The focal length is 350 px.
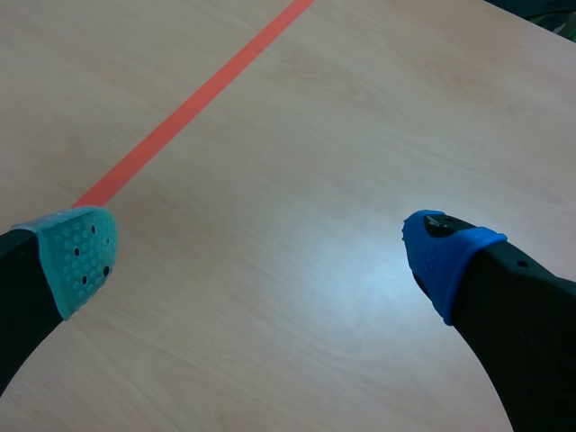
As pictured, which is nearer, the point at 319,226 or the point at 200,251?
the point at 200,251

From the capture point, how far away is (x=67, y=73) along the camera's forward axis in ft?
1.156

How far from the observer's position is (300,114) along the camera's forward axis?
1.220 ft

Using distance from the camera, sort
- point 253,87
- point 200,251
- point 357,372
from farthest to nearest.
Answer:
point 253,87, point 200,251, point 357,372

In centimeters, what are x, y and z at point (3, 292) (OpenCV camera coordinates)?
(-6.4, 1.7, 7.6)

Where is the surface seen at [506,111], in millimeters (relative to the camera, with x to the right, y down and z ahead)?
(255, -124, 417)

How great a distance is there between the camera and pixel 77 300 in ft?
0.318

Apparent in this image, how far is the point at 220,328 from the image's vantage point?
0.274m

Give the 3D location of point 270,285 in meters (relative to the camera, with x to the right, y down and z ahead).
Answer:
(-0.019, 0.059, 0.293)

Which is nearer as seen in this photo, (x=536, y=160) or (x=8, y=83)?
(x=8, y=83)

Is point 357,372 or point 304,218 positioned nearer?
point 357,372

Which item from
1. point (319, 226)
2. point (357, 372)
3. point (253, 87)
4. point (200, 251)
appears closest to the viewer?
point (357, 372)

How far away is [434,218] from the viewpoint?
3.91 inches

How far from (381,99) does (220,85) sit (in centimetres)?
17.9

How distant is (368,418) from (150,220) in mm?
236

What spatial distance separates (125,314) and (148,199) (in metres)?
0.099

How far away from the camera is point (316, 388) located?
10.47 inches

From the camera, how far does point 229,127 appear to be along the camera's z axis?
0.353 m

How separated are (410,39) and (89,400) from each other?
0.504 metres

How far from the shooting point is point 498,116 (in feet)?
1.351

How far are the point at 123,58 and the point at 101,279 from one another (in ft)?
1.133

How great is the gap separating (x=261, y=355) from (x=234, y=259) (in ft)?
0.263

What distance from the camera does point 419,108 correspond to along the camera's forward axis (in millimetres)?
400
